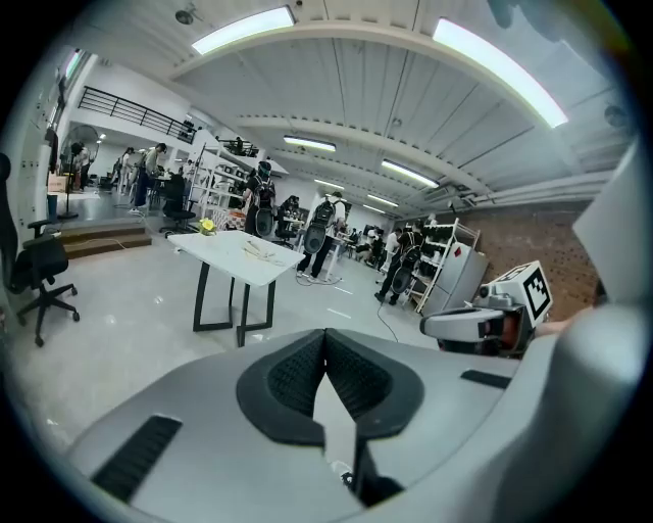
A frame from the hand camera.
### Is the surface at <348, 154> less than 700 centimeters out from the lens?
Yes

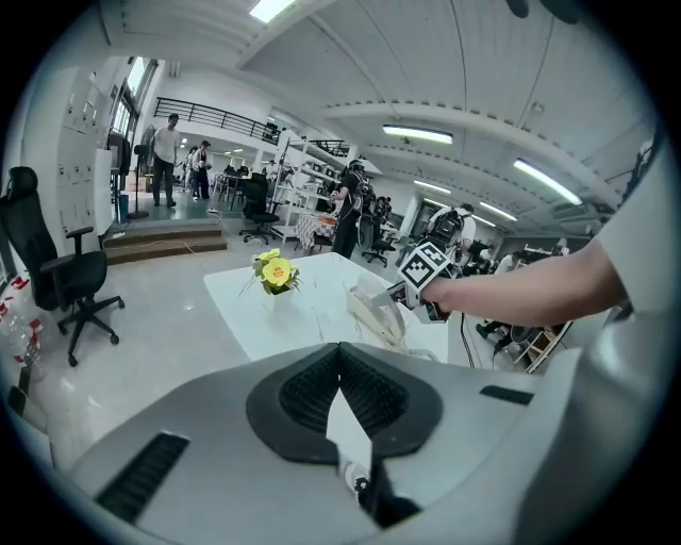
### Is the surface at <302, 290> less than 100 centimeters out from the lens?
Yes

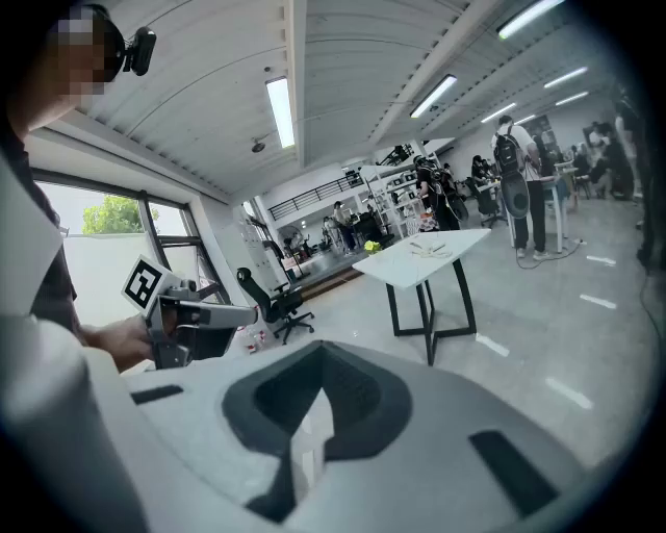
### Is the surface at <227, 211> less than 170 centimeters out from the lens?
No

